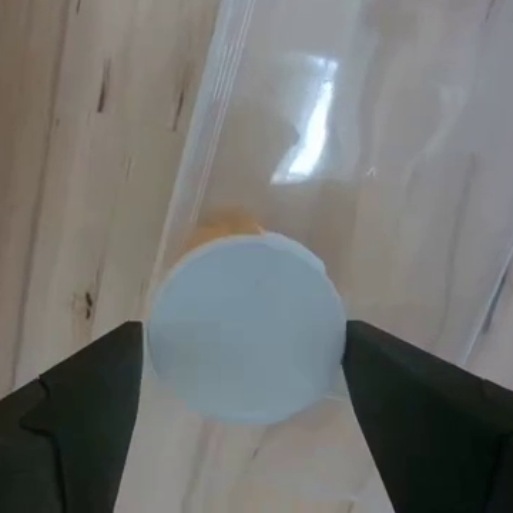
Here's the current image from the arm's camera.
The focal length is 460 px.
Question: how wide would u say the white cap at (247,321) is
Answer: The white cap at (247,321) is approximately 43 mm in width.

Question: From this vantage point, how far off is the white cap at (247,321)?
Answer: The white cap at (247,321) sits 102 mm from the camera.

